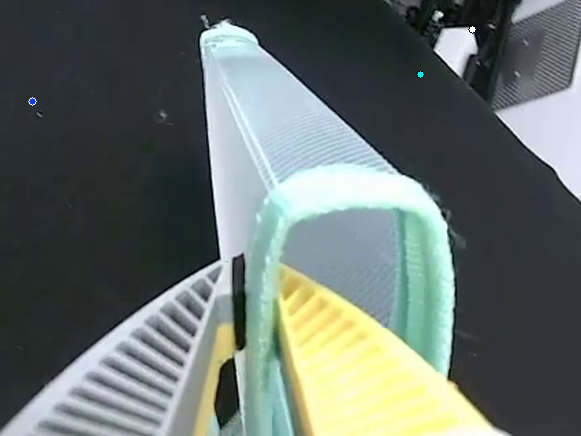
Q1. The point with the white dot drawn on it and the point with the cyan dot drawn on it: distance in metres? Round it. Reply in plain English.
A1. Roughly 1.10 meters.

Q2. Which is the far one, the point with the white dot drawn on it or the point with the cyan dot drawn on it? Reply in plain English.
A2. The point with the white dot drawn on it is deeper.

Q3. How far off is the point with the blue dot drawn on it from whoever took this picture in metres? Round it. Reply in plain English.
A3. It's about 0.31 meters away.

